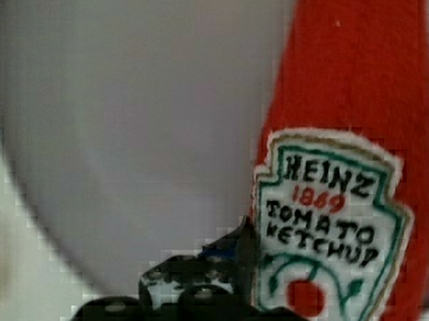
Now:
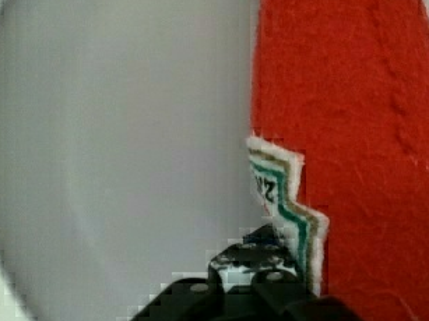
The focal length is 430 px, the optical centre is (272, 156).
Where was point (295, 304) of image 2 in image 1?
on the gripper
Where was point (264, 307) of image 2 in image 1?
on the gripper
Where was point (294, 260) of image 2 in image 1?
on the gripper
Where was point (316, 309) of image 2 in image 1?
on the gripper
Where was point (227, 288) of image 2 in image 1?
on the gripper
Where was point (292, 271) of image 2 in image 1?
on the gripper
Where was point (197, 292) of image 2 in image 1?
on the gripper
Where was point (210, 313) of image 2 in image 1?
on the gripper
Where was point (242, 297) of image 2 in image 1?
on the gripper
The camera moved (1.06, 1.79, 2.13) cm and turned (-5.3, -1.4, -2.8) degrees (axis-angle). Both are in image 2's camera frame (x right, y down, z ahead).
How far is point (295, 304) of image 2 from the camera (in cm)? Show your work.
In image 1: it moves with the camera, so can't triangulate
Estimated depth ≈ 8.8 cm
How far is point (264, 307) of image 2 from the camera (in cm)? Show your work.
In image 1: it moves with the camera, so can't triangulate
Estimated depth ≈ 10.0 cm
